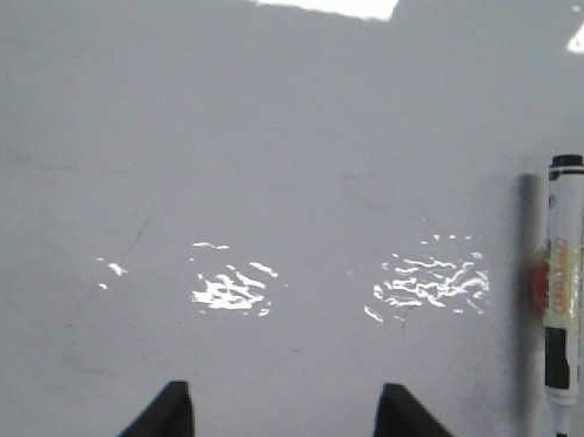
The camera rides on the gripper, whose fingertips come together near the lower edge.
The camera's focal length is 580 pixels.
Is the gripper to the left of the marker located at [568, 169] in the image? Yes.
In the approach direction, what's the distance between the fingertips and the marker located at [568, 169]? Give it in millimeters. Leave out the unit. 167
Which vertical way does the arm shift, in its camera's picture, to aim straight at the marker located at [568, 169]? up
